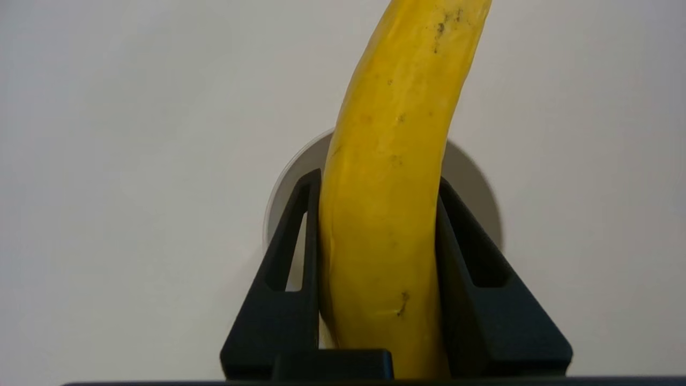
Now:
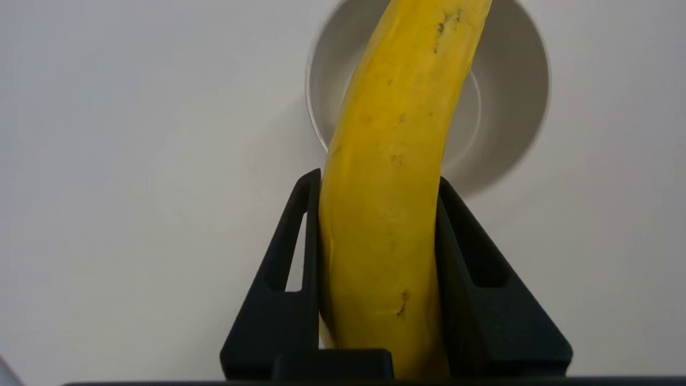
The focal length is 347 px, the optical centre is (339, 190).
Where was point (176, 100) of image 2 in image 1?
[146, 263]
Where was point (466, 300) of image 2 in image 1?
on the gripper
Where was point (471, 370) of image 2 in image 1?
on the gripper
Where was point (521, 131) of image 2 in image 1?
hidden
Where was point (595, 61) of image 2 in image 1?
[540, 158]
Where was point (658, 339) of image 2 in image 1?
out of view
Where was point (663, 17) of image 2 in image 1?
[585, 113]
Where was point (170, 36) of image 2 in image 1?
[134, 201]
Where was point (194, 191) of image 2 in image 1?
[174, 354]
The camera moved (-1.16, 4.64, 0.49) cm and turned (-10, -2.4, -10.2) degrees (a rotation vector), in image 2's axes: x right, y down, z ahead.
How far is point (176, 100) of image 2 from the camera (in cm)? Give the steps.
Same point in image 1: (146, 263)
Lens distortion: small
With the camera's turn undone = (146, 263) rotated by (10, 2.4, 10.2) degrees = (163, 168)
Shift in y = 168 - 100 = 68 px
Pixels from centre = 168 - 190 = -22 px
Depth = (focal length * move down - pixels from centre * move ahead) / shift = (347 * 4.64 - (-22) * 0.49) / 68 = (1610.08 - (-10.78)) / 68 = 1620.86 / 68 = 23.8 cm
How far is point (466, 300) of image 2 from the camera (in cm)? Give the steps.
Same point in image 1: it moves with the camera, so can't triangulate
Estimated depth ~ 7.3 cm
